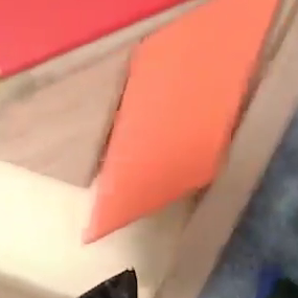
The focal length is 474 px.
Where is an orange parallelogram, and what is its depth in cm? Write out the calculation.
Position in the image: (185, 116)
Endpoints: (127, 82), (238, 118)
Size in pixels = √((238 − 127)² + (118 − 82)²) = 117 px
Actual size ≈ 2.6 cm
Distance = focal length × actual size ÷ size in pixels = 474 × 2.6 ÷ 117 = 10.5 cm
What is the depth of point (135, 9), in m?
0.096
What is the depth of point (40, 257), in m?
0.126
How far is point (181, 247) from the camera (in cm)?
11.9
